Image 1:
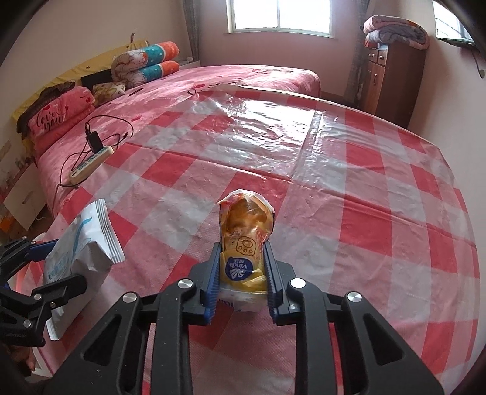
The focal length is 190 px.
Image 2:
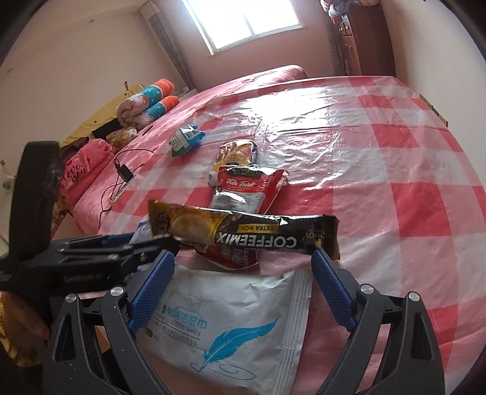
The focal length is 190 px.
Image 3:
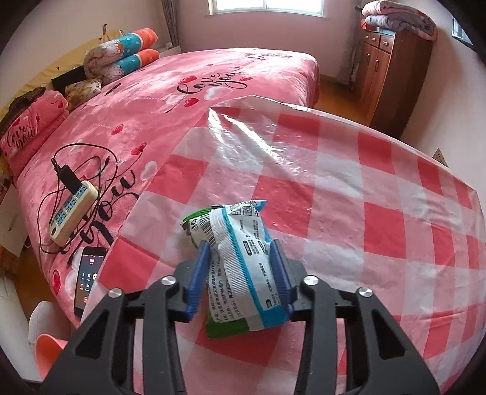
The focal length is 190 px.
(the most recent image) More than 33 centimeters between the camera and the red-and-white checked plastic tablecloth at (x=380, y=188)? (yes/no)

No.

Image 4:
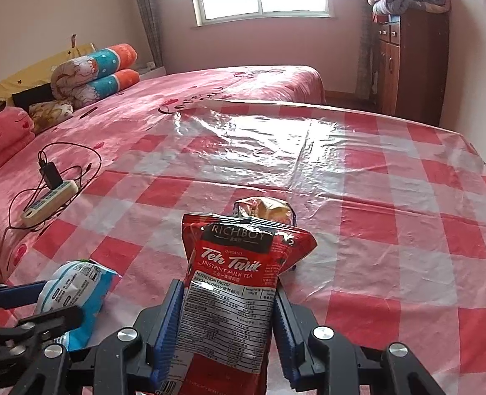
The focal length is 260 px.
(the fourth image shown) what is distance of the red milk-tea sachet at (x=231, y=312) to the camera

About 9.8 centimeters.

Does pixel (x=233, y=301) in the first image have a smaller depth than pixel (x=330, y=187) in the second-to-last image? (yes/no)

Yes.

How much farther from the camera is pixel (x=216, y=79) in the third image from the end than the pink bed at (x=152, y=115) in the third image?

197.5 centimeters.

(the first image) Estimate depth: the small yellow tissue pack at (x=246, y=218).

About 11.7 centimeters.

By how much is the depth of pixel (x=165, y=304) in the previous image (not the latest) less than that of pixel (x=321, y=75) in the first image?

177.5 centimeters.

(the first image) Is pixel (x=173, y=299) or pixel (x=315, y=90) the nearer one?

Pixel (x=173, y=299).

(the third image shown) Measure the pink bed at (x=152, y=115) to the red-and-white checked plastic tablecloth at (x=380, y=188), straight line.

About 61.0 centimeters.

